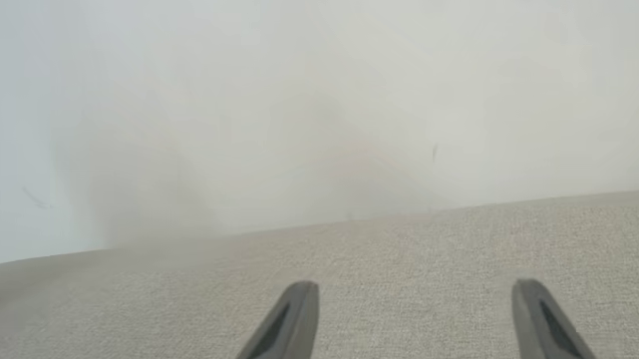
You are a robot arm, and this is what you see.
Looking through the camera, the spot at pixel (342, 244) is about 376 mm away.
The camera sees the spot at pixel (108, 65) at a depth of 626 mm.
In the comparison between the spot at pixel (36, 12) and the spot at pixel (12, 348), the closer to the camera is the spot at pixel (12, 348).
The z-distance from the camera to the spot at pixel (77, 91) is 657 mm.
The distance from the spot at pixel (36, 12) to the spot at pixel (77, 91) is 89 mm.
